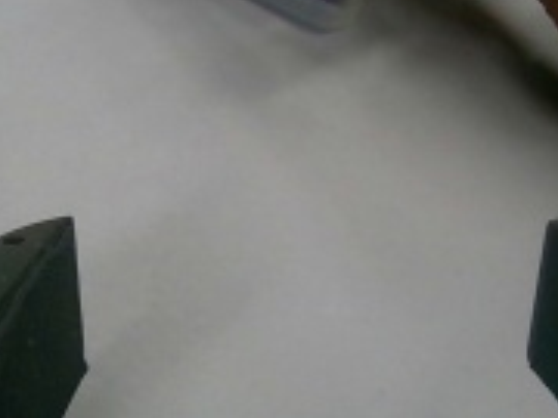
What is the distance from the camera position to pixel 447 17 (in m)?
0.27

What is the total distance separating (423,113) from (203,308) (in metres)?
0.11

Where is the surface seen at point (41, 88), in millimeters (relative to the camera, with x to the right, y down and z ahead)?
(-59, -30, 166)

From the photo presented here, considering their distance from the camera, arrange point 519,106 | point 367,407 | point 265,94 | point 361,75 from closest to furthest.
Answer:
point 367,407
point 265,94
point 361,75
point 519,106

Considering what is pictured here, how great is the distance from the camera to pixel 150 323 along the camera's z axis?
14.9 cm

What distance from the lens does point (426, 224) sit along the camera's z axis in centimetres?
20.7

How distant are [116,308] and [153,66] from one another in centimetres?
7.3

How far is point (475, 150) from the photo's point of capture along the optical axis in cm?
23.6

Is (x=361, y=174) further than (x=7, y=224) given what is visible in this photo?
Yes

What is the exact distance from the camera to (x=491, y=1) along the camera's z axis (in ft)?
0.94

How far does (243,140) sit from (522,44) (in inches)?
5.94

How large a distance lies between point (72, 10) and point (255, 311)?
95 mm

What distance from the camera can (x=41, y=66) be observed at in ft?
0.56

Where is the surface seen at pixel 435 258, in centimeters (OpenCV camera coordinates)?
(4.6, 1.5, 20.2)

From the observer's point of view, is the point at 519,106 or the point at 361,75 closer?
the point at 361,75

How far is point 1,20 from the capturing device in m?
0.17

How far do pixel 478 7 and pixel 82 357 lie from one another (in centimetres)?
23.6

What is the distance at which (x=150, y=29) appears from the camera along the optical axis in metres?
0.19

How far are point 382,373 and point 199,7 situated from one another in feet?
0.39

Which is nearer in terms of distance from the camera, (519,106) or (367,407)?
(367,407)

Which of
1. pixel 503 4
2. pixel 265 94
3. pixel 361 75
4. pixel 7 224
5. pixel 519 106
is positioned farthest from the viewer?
pixel 503 4

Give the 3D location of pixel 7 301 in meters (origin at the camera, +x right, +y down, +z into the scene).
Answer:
(-0.030, 0.010, 0.072)

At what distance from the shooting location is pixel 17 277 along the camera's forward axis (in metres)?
0.08
